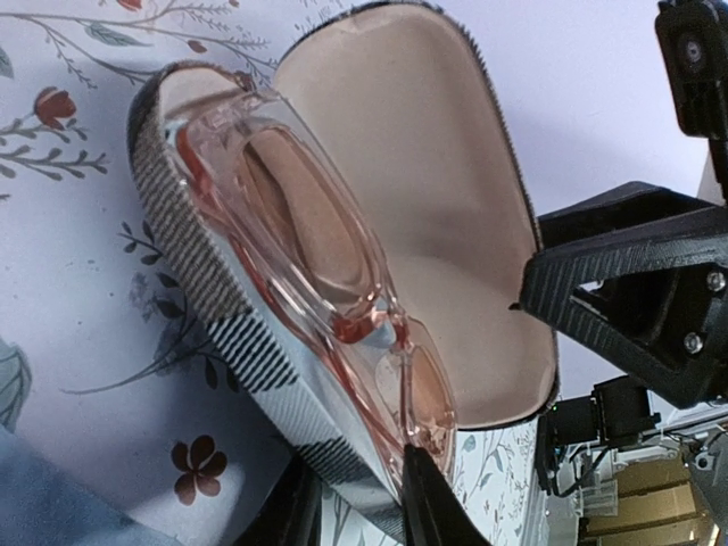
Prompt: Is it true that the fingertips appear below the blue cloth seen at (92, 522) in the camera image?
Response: no

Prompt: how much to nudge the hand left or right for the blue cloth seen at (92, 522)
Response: 53 mm to the left

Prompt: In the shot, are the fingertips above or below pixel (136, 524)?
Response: above

